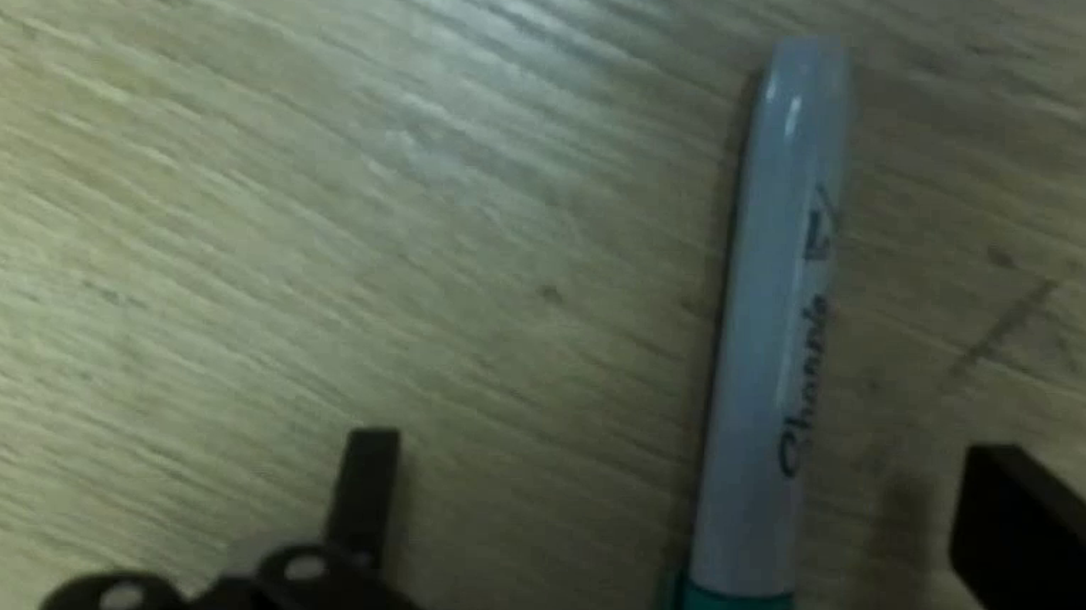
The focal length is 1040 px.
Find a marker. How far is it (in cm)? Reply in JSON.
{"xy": [770, 348], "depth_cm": 16.3}
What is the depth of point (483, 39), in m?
0.174
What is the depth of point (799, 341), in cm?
16.3
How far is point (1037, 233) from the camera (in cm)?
17.1
